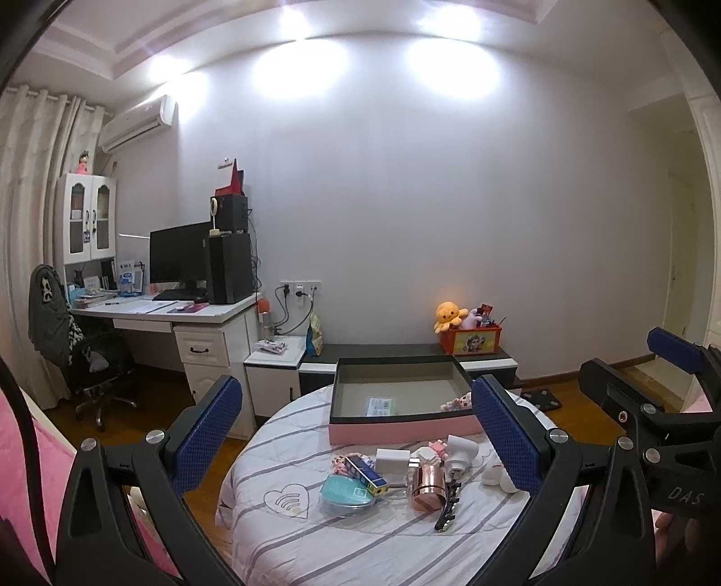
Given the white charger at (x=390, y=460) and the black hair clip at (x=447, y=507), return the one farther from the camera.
Probably the white charger.
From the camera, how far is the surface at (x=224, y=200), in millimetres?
Approximately 1280 mm.
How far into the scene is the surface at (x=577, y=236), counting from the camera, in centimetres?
About 145.4 cm from the camera.
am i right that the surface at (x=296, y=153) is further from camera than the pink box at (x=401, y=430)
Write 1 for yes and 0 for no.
1
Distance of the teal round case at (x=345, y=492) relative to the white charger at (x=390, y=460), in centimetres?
I'd say 8.8 cm.
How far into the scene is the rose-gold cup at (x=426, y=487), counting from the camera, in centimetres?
The depth is 27.6 cm.
